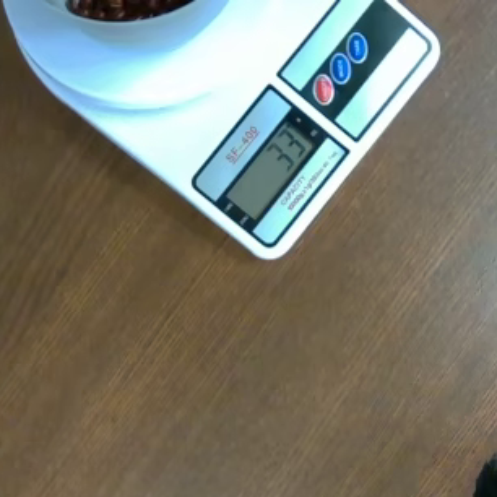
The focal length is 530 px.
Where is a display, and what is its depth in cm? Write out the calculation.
Location: (267, 176)
Endpoints: (240, 209), (300, 134)
Span in pixels = √((300 − 240)² + (209 − 134)²) = 96 px
Actual span ≈ 5.1 cm
Depth = focal length × actual span / span in pixels = 530 × 5.1 / 96 = 28.2 cm
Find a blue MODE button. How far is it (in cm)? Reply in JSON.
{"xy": [358, 41], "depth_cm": 28.0}
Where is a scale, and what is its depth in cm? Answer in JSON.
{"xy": [249, 96], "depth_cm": 27.7}
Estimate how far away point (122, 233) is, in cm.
29.9
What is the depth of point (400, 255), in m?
0.293
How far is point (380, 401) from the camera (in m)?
0.290
